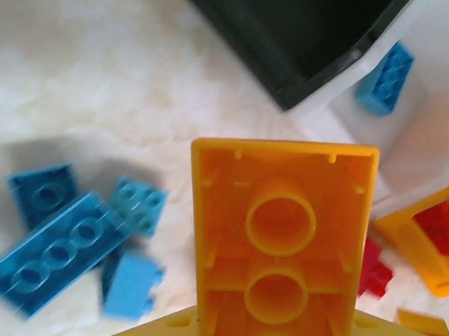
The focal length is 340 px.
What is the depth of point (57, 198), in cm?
18.9
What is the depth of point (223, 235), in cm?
7.6
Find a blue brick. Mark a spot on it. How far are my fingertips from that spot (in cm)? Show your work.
Where the fingertips would meet: pixel (271, 323), depth: about 9.4 cm
Blue brick: pixel (65, 247), depth: about 17.0 cm
Ahead = object depth - fingertip depth = 17.0 - 9.4 = 7.6 cm
Right of the fingertips: about -10.4 cm
Down from the fingertips: about -1.1 cm
Total distance = sqrt(ahead^2 + right^2 + down^2) = sqrt(7.6^2 + (-10.4)^2 + (-1.1)^2) = 12.9 cm
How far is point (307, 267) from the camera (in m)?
0.075
